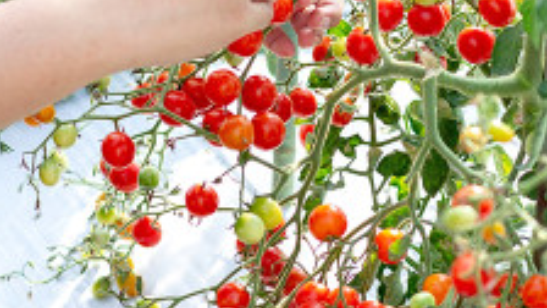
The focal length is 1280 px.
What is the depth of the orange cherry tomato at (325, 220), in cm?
107.9
